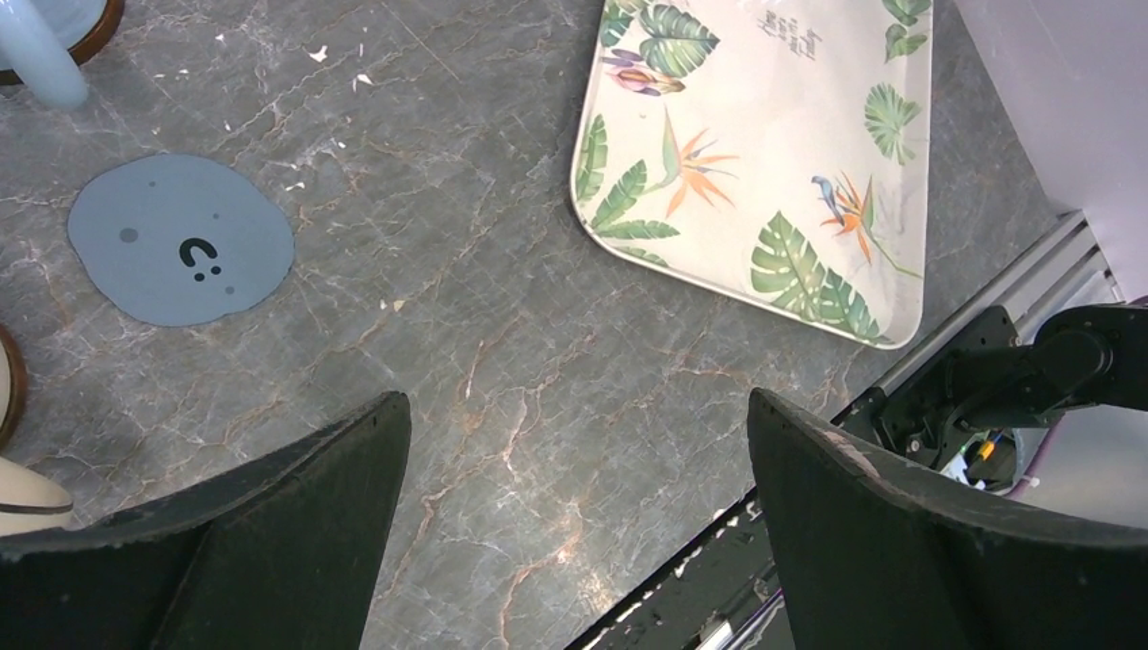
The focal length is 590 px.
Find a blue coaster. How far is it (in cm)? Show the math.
Position in the image: (180, 237)
Endpoints: (154, 156), (209, 320)
Apparent size = sqrt((209 - 154)^2 + (320 - 156)^2) = 173 px
Actual size ≈ 8.2 cm
Depth = focal length * actual size / apparent size = 590 * 8.2 / 173 = 28.0 cm
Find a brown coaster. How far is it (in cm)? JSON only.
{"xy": [94, 41], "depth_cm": 26.6}
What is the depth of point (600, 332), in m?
0.359
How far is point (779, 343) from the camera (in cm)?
41.6
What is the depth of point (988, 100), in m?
0.579
